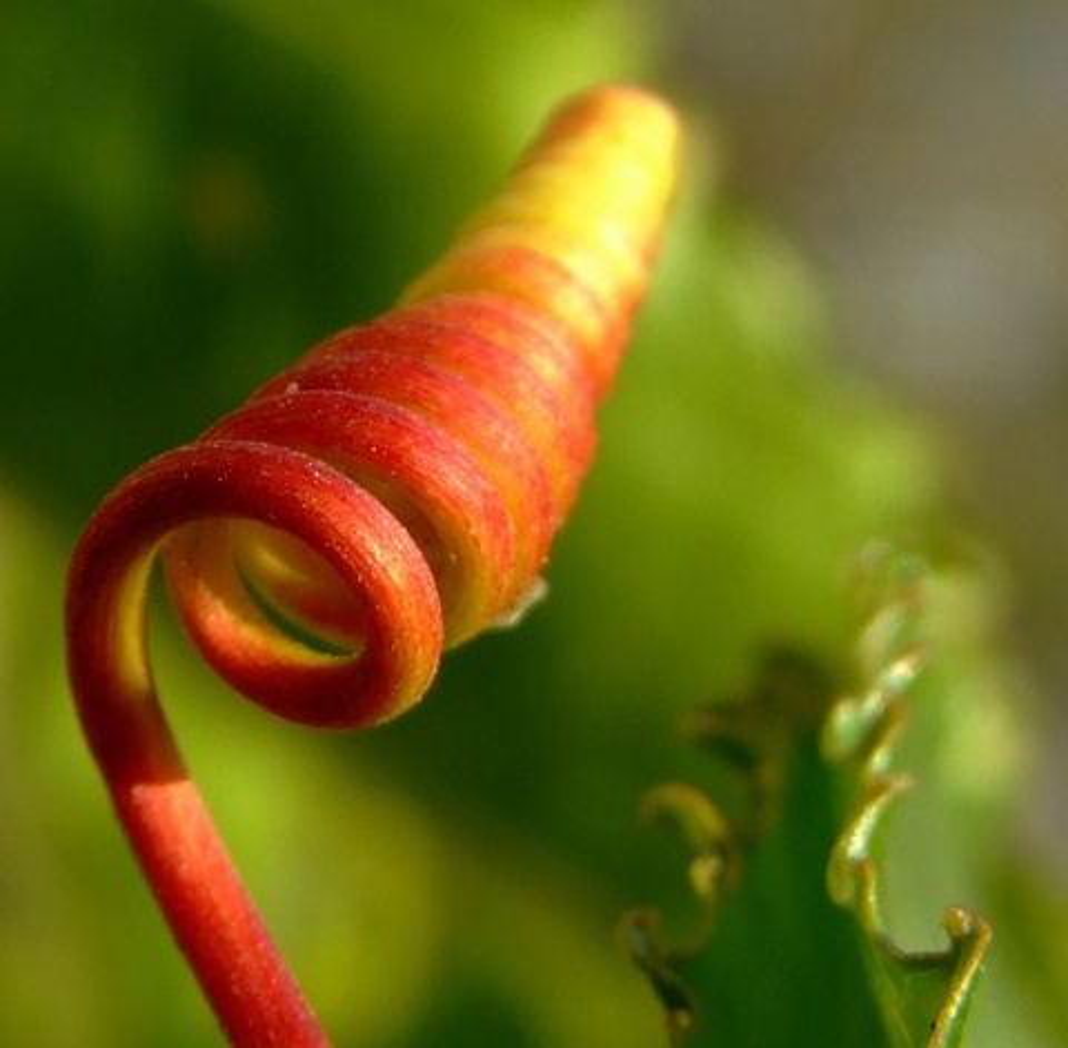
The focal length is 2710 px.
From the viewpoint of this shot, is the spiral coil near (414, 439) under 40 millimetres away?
No.
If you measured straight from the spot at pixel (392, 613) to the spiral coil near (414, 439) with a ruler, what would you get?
4 millimetres.
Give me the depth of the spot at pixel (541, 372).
63 millimetres.
